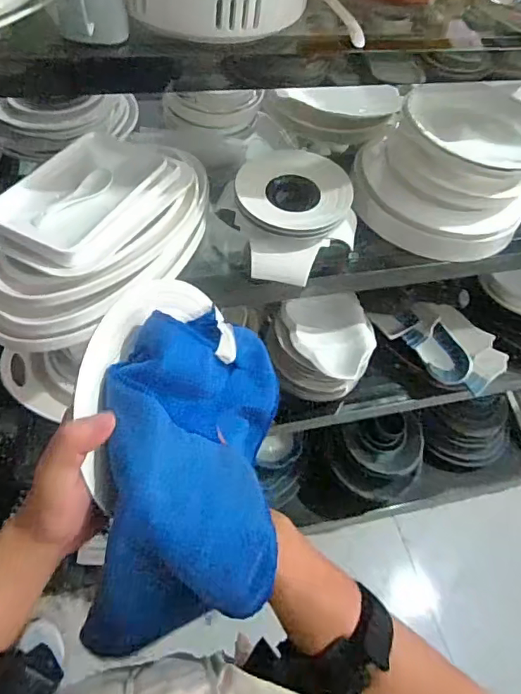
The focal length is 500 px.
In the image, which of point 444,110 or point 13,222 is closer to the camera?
point 13,222

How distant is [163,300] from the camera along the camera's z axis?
0.784 metres

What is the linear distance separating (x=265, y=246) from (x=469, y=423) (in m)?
1.195

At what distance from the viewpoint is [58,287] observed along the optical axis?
0.681m

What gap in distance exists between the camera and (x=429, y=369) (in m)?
1.146

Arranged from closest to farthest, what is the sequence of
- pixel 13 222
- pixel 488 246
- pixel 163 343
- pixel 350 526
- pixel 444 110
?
pixel 163 343 → pixel 13 222 → pixel 444 110 → pixel 488 246 → pixel 350 526

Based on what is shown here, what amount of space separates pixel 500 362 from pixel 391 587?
2.741 feet

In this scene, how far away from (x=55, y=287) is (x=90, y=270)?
0.060 m

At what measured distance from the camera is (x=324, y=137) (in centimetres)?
107.3

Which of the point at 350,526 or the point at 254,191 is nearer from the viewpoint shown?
the point at 254,191

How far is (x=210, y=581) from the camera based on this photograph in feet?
1.307

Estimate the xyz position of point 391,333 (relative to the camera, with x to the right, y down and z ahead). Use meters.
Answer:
(0.296, -0.044, 1.153)

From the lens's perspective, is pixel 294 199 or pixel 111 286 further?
pixel 294 199

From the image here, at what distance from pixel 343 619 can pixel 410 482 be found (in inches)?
44.34

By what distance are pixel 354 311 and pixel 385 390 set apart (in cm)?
23.4

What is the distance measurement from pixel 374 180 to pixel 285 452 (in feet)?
2.640

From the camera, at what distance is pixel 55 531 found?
0.361 metres

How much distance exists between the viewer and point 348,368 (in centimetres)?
97.5

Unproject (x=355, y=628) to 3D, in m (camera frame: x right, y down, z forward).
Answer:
(0.068, 0.198, 0.419)

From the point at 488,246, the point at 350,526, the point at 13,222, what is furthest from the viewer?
the point at 350,526

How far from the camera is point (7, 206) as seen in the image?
0.646m

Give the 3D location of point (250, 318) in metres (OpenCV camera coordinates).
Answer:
(-0.021, -0.071, 1.064)

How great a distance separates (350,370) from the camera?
974 millimetres
